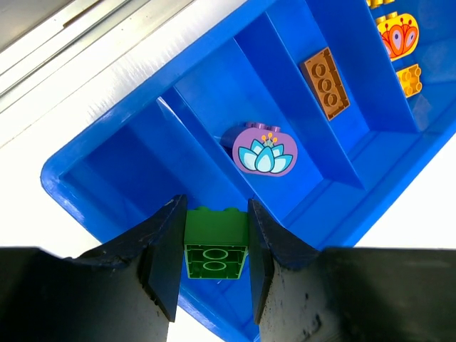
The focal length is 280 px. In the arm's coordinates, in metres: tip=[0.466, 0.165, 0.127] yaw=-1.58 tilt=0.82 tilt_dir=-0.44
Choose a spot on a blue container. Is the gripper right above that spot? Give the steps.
Blue container: at (155, 149)
Spot straight below the gripper: (216, 204)
Error right in the picture ≈ -0.013 m
Error up in the picture ≈ 0.023 m
Picture right, in the arm's axes = (cos(yaw), sin(yaw)) = (cos(-1.58), sin(-1.58)) = (-0.009, -1.000)
Picture up, in the arm's axes = (-sin(yaw), cos(yaw)) = (1.000, -0.009)
Move = error right · picture right + error up · picture up = -0.013 · (-0.009, -1.000) + 0.023 · (1.000, -0.009) = (0.023, 0.013) m
Goal = tip + move = (0.466, 0.165) + (0.023, 0.013) = (0.489, 0.178) m
Distance to move = √(0.023² + 0.013²) = 0.026 m
Lined up (within 0.02 m)? 0.026 ≥ 0.02, so no
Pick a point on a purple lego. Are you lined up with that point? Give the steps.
Purple lego: at (263, 151)
Spot straight below the gripper: (216, 204)
Error right in the picture ≈ 0.071 m
Error up in the picture ≈ 0.022 m
Picture right, in the arm's axes = (cos(yaw), sin(yaw)) = (cos(-1.58), sin(-1.58)) = (-0.009, -1.000)
Picture up, in the arm's axes = (-sin(yaw), cos(yaw)) = (1.000, -0.009)
Move = error right · picture right + error up · picture up = 0.071 · (-0.009, -1.000) + 0.022 · (1.000, -0.009) = (0.021, -0.071) m
Goal = tip + move = (0.466, 0.165) + (0.021, -0.071) = (0.487, 0.094) m
Distance to move = √(0.021² + (-0.071)²) = 0.074 m
Lined up (within 0.02 m)? 0.074 ≥ 0.02, so no
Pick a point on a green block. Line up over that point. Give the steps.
Green block: at (216, 238)
Spot straight below the gripper: (216, 204)
Error right in the picture ≈ -0.006 m
Error up in the picture ≈ -0.012 m
Picture right, in the arm's axes = (cos(yaw), sin(yaw)) = (cos(-1.58), sin(-1.58)) = (-0.009, -1.000)
Picture up, in the arm's axes = (-sin(yaw), cos(yaw)) = (1.000, -0.009)
Move = error right · picture right + error up · picture up = -0.006 · (-0.009, -1.000) + (-0.012) · (1.000, -0.009) = (-0.012, 0.006) m
Goal = tip + move = (0.466, 0.165) + (-0.012, 0.006) = (0.454, 0.171) m
Distance to move = √((-0.012)² + 0.006²) = 0.013 m
Lined up already (within 0.02 m)? 0.013 < 0.02, so yes
